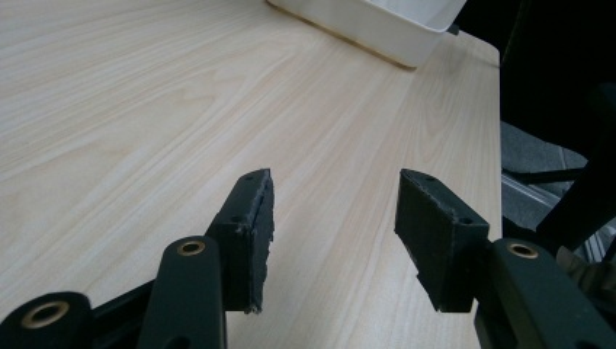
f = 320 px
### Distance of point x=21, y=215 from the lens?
About 14.9 centimetres.

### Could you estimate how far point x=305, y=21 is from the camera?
About 38.0 centimetres.

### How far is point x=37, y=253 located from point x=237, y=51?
About 22.3 centimetres.

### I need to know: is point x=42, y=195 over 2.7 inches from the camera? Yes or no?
Yes.

